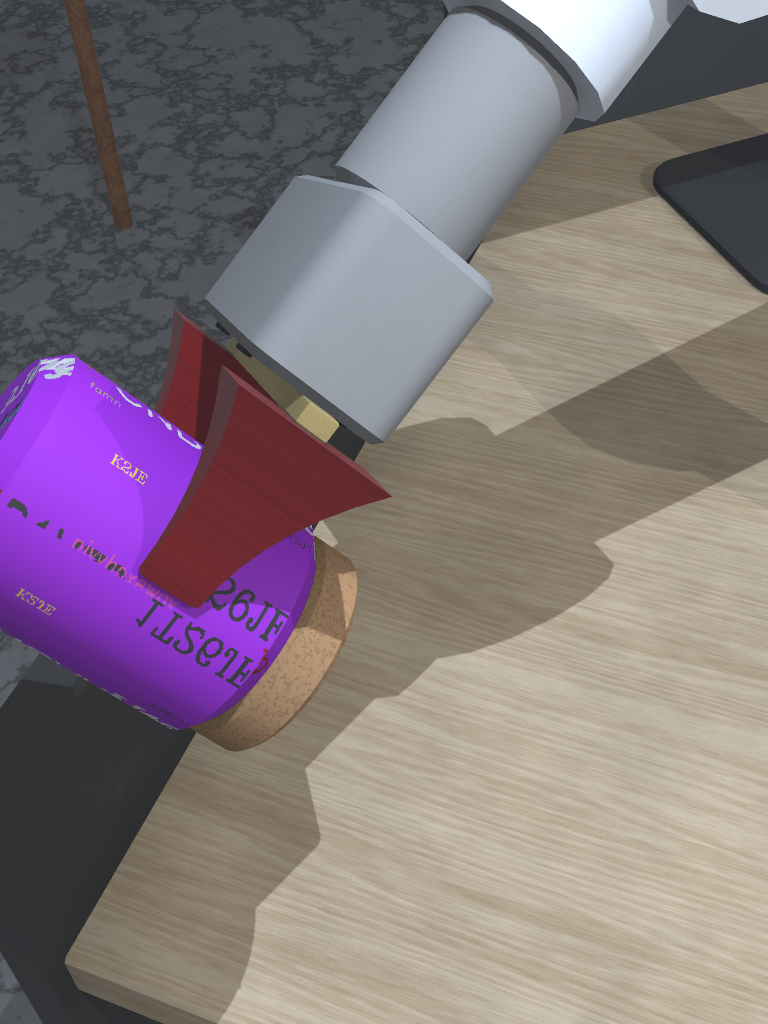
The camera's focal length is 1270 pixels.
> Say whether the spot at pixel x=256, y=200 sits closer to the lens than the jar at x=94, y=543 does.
Nope.
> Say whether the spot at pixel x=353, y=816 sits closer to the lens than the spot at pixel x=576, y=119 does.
Yep.
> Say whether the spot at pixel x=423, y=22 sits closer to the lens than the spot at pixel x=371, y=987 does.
Nope.
